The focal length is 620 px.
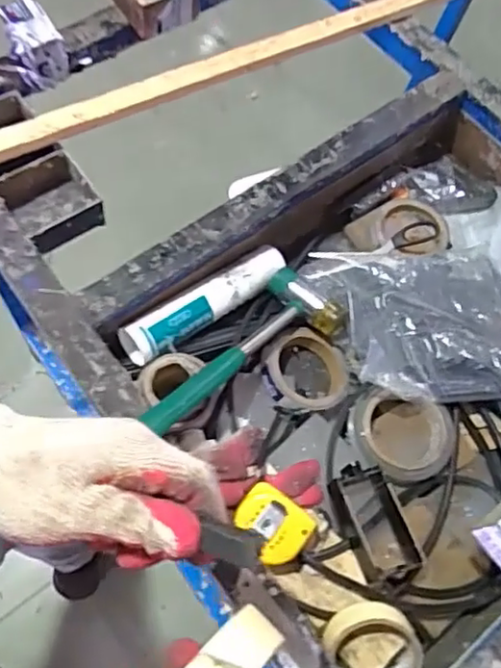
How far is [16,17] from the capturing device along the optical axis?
0.710m

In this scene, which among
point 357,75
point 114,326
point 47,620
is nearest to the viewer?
point 114,326

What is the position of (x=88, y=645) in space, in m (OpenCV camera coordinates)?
(-0.328, 0.623, 1.258)

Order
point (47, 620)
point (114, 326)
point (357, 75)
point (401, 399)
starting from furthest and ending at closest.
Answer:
point (357, 75)
point (47, 620)
point (401, 399)
point (114, 326)

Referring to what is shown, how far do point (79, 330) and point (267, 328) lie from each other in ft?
0.659

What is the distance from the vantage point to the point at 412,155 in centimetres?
89.5

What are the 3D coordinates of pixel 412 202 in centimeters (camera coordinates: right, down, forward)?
(21.4, -17.7, 84.8)

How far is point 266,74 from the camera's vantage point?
1752mm

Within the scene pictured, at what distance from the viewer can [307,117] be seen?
5.956ft

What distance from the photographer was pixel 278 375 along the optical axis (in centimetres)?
71.5

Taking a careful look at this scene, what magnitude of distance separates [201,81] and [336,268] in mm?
288

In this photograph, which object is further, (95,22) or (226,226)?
(95,22)

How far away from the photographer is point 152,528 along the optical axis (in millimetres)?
332

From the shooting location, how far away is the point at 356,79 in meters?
1.770

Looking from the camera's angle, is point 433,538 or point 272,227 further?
point 272,227

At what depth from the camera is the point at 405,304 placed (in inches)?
29.26

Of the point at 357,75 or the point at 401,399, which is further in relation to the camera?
the point at 357,75

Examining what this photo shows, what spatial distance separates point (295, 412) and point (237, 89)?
1314mm

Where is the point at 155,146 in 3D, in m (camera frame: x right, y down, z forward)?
(-0.283, -0.553, 1.796)

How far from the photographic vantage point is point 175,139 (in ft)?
5.890

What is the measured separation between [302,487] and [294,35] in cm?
56.0

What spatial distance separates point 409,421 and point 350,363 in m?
0.091

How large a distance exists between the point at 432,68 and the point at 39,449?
777 mm
